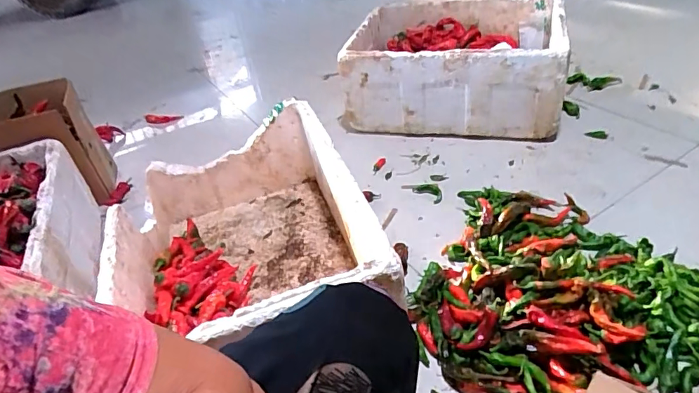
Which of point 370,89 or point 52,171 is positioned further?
point 370,89

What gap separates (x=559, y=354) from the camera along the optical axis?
0.732 m

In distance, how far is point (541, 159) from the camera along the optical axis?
1209 millimetres

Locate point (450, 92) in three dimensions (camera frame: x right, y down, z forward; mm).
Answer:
(268, -273, 1231)

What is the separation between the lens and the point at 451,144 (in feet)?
4.211

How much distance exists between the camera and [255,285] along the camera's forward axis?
98.3 centimetres

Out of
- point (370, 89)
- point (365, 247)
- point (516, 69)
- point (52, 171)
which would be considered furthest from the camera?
point (370, 89)

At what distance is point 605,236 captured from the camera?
38.26 inches

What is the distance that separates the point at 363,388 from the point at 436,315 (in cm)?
53.9

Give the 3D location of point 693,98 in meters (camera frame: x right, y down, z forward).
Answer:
(1.036, -0.295, 1.406)

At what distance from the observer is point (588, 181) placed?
3.811ft

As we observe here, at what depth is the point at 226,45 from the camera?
2259 mm

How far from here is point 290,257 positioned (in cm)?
101.8

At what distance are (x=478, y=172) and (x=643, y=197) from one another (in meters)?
0.372

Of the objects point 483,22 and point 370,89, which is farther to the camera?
point 483,22

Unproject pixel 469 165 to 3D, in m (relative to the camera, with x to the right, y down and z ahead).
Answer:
(0.311, -0.081, 1.213)

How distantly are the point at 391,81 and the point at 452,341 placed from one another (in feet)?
2.442

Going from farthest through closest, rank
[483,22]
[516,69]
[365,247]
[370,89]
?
[483,22], [370,89], [516,69], [365,247]

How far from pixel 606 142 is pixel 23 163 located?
1517mm

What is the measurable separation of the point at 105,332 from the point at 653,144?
1.364 meters

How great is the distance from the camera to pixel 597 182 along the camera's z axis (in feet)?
3.791

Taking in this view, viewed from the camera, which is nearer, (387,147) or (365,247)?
(365,247)

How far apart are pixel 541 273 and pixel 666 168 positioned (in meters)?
0.589
